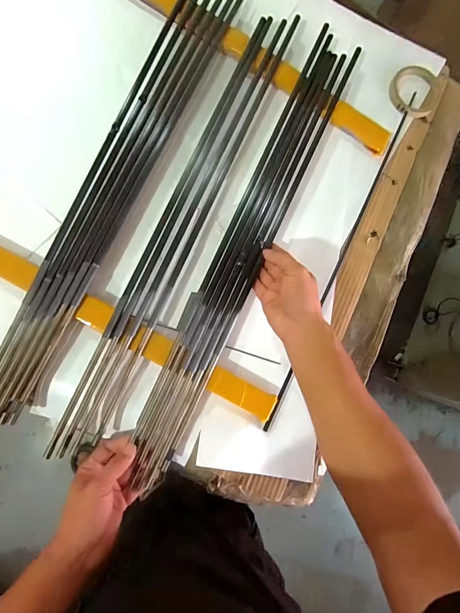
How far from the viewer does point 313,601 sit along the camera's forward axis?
4.024ft

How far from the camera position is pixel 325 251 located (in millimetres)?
539

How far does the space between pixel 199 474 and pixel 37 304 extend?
1.096ft

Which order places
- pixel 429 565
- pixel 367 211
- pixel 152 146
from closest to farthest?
pixel 429 565
pixel 152 146
pixel 367 211

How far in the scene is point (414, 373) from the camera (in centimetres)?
143.3

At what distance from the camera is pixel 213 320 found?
1.567ft

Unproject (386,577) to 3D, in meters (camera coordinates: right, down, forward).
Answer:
(0.154, 0.267, 0.324)

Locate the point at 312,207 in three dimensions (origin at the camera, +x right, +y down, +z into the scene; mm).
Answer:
(138, -165, 548)

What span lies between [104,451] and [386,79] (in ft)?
2.499

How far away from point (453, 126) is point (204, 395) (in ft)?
2.151

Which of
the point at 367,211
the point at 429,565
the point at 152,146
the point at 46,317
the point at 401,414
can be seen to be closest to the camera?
the point at 429,565

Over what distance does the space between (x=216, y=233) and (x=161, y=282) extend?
0.399 ft

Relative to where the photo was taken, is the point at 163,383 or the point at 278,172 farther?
the point at 278,172

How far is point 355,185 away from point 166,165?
317 mm

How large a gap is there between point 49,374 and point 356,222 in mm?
527

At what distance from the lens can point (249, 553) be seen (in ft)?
1.645

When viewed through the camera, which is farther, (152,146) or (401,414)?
(401,414)

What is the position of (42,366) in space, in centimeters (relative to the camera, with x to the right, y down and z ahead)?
(-25.5, 8.2, 44.7)

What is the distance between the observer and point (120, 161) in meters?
0.486

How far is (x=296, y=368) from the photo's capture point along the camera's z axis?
0.417 meters

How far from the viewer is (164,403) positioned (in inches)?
17.88

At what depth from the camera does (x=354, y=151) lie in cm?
56.6

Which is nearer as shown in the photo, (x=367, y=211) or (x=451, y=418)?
(x=367, y=211)
